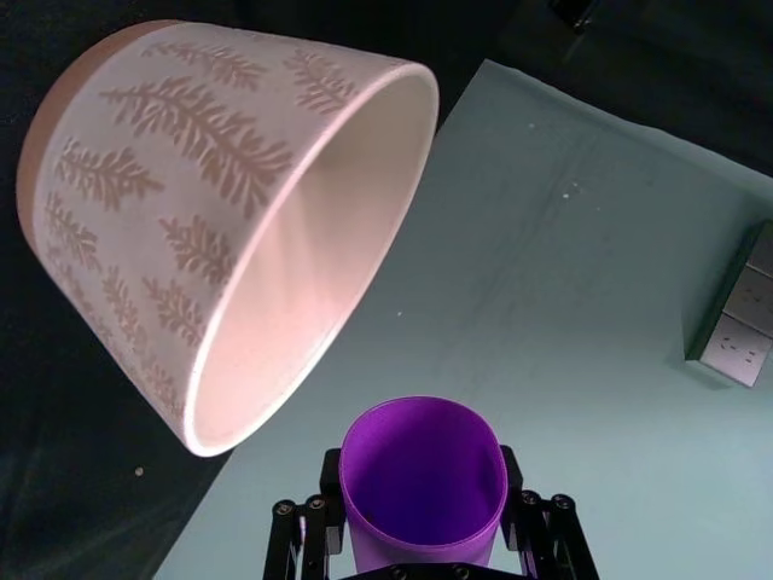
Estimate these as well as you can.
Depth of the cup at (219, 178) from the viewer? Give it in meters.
0.095 meters

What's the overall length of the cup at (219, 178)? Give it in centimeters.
13.5 centimeters

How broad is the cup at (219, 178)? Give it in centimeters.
9.2 centimeters

